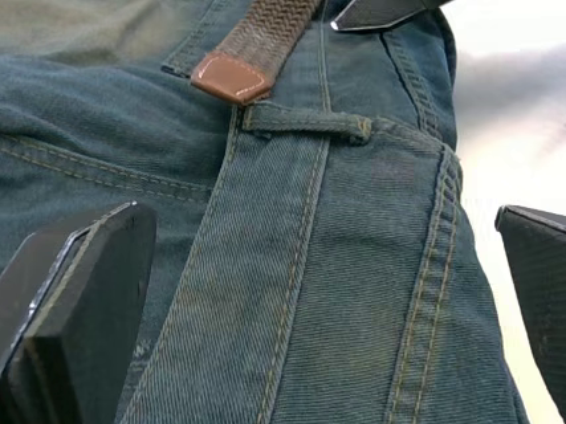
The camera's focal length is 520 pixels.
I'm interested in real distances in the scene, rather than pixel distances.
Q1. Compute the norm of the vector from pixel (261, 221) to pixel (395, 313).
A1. 5.7 centimeters

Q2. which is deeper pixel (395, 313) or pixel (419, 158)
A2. pixel (419, 158)

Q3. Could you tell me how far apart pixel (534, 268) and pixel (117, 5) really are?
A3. 29.5 centimeters

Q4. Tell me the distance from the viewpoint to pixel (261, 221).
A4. 18.9 centimeters

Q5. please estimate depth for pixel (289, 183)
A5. 19.9 centimeters

